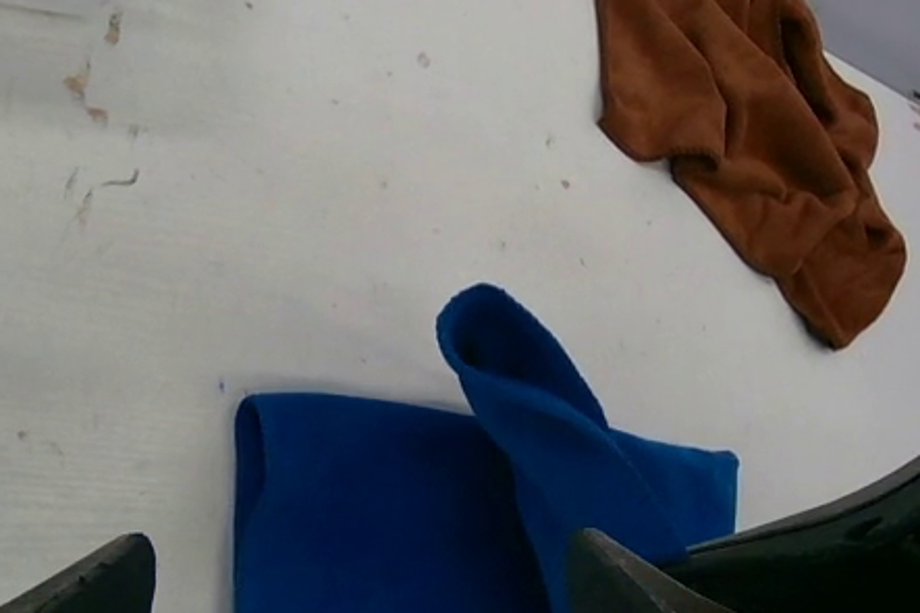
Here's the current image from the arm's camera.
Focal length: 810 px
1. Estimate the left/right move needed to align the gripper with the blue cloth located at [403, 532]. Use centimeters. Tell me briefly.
For the blue cloth: 0.8 centimetres right.
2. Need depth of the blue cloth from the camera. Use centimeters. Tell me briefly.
35.3 centimetres from the camera.
